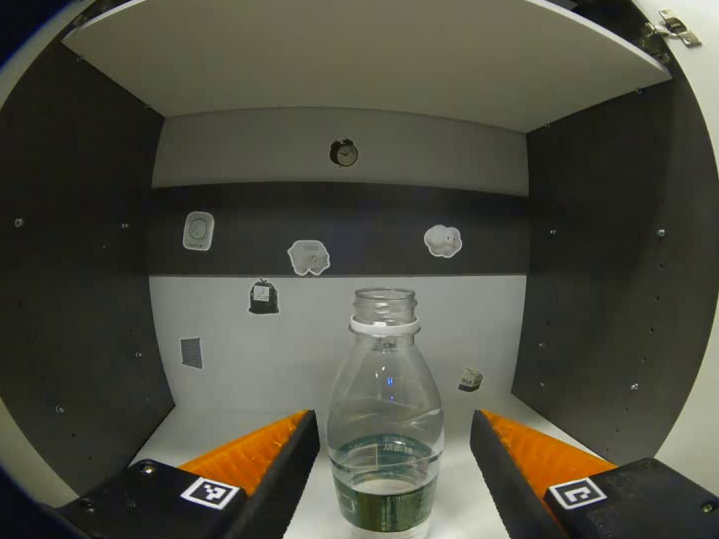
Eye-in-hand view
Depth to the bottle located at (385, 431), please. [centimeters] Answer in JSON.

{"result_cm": 12.8}

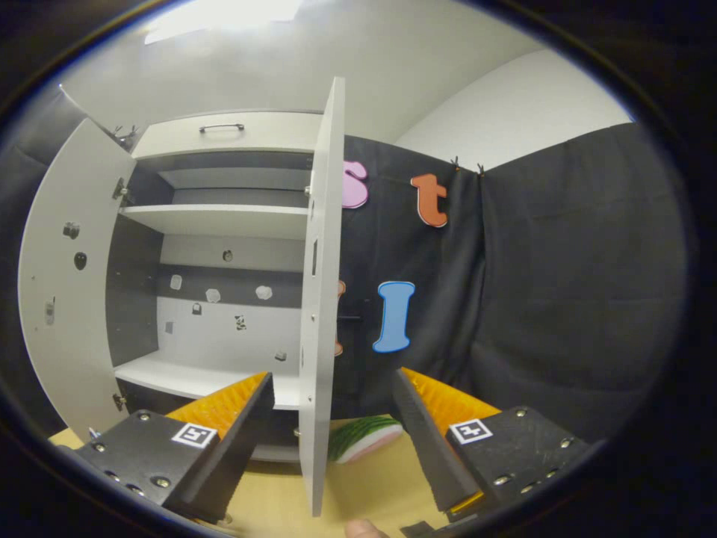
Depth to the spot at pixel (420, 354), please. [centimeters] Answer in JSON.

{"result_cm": 89.8}

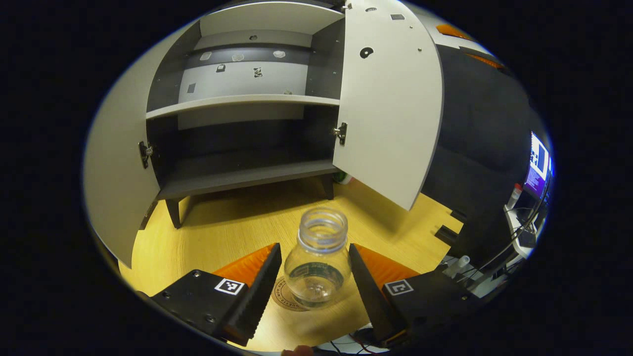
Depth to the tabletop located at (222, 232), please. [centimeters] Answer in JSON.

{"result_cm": 30.1}

